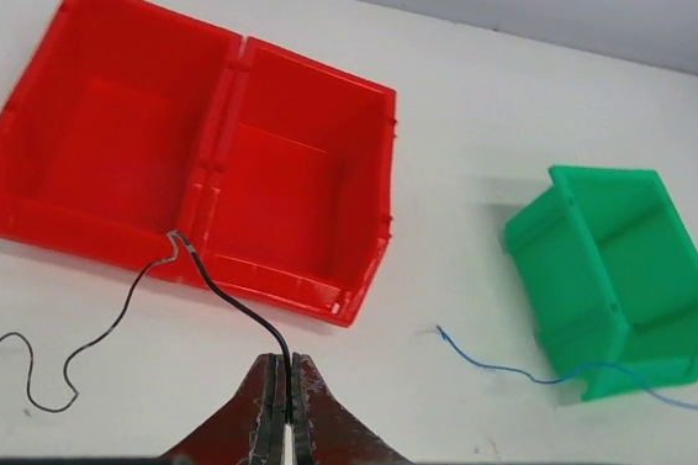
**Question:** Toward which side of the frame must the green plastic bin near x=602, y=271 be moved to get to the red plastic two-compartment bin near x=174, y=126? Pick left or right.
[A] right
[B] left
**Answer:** B

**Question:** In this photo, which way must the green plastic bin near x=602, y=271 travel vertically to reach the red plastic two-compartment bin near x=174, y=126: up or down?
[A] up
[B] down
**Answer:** A

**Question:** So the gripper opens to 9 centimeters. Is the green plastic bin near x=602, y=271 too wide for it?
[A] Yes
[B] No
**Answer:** A

